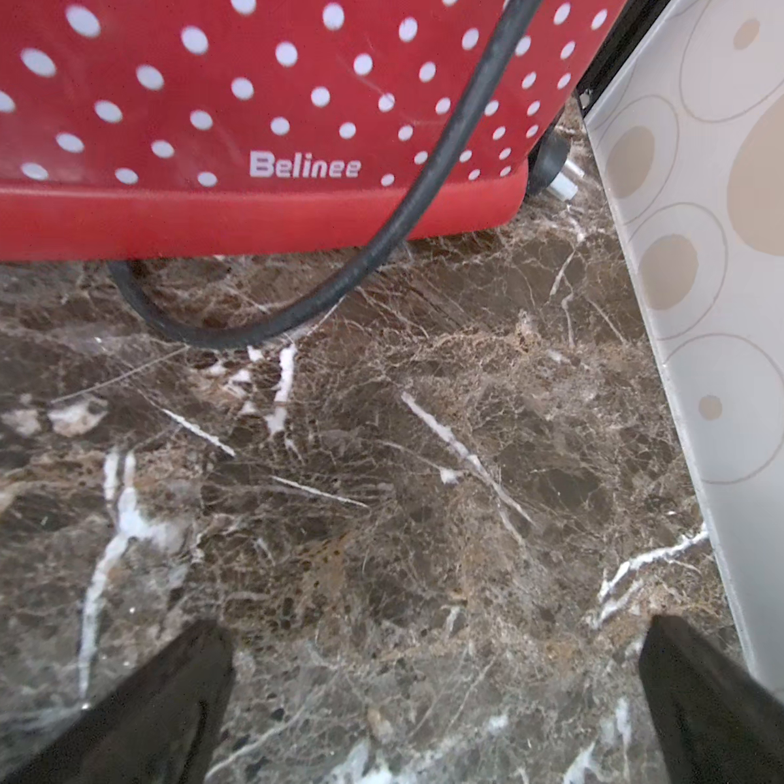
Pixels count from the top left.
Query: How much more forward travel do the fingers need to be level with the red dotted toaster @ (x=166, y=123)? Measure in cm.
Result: 9.5 centimetres.
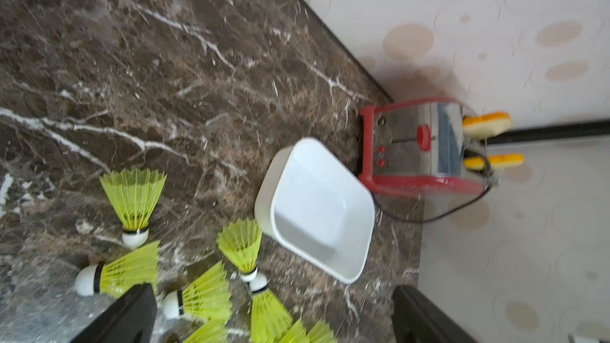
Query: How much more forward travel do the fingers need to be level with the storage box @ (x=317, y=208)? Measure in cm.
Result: 33.1 centimetres.
